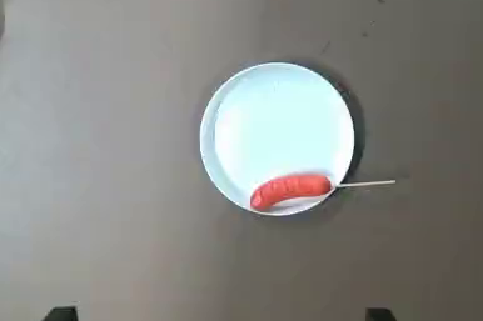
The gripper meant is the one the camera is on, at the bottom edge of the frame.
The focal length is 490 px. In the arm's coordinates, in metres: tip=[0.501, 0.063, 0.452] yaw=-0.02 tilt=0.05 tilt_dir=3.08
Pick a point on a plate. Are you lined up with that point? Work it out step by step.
Plate: at (274, 129)
Where the gripper would land: (265, 146)
Gap right in the picture ≈ 0.011 m
Gap up in the picture ≈ 0.021 m
Picture right, in the arm's axes = (cos(yaw), sin(yaw)) = (cos(-0.02), sin(-0.02)) = (1.000, -0.020)
Picture up, in the arm's axes = (-sin(yaw), cos(yaw)) = (0.020, 1.000)
Move = gap right · picture right + gap up · picture up = 0.011 · (1.000, -0.020) + 0.021 · (0.020, 1.000) = (0.011, 0.021) m
Target = tip + move = (0.501, 0.063) + (0.011, 0.021) = (0.512, 0.084) m
Distance to move = √(0.011² + 0.021²) = 0.024 m
Lined up (within 0.02 m)? 0.024 ≥ 0.02, so no
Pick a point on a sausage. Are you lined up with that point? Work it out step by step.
Sausage: at (290, 192)
Where the gripper would land: (265, 146)
Gap right in the picture ≈ 0.030 m
Gap up in the picture ≈ -0.052 m
Picture right, in the arm's axes = (cos(yaw), sin(yaw)) = (cos(-0.02), sin(-0.02)) = (1.000, -0.020)
Picture up, in the arm's axes = (-sin(yaw), cos(yaw)) = (0.020, 1.000)
Move = gap right · picture right + gap up · picture up = 0.030 · (1.000, -0.020) + (-0.052) · (0.020, 1.000) = (0.029, -0.053) m
Target = tip + move = (0.501, 0.063) + (0.029, -0.053) = (0.530, 0.010) m
Distance to move = √(0.029² + (-0.053)²) = 0.060 m
Lined up (within 0.02 m)? 0.060 ≥ 0.02, so no
